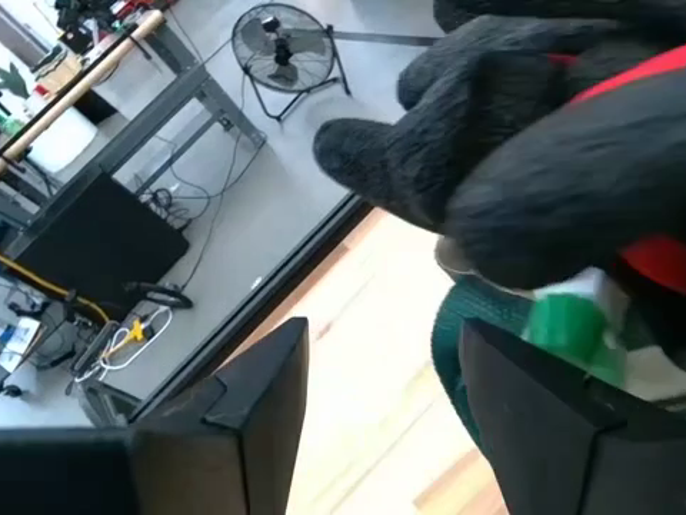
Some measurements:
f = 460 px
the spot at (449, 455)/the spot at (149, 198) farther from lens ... the spot at (149, 198)
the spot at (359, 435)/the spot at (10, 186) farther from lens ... the spot at (10, 186)
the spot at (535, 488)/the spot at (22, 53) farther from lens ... the spot at (22, 53)
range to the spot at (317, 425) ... 32.0 centimeters
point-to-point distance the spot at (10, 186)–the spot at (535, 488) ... 295.5 centimeters
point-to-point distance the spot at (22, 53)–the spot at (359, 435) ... 514.3 centimeters
